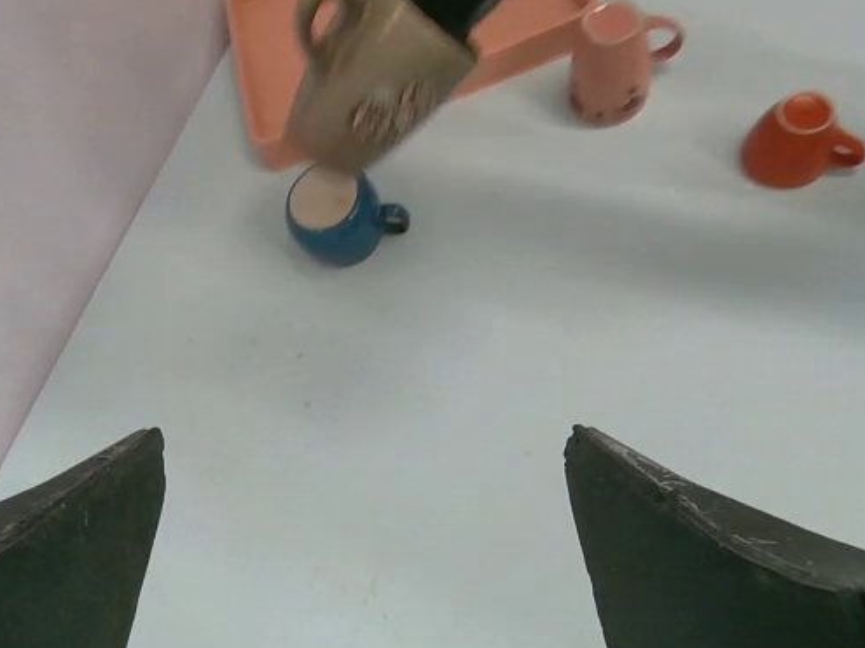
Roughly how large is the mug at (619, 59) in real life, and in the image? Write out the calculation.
Physical size ~ 9.5 cm
Endpoints: (593, 122), (640, 11)
Apparent size = sqrt((640 - 593)**2 + (122 - 11)**2) = 121 px
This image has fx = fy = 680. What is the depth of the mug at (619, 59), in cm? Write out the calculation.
Depth = focal length * physical size / apparent size = 680 * 9.5 / 121 = 53.4 cm
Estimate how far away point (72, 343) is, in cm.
68.8
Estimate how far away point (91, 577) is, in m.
0.11
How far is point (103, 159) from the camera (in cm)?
66.8
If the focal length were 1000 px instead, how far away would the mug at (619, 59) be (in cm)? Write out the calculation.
Depth = focal length * physical size / apparent size = 1000 * 9.5 / 121 = 78.5 cm
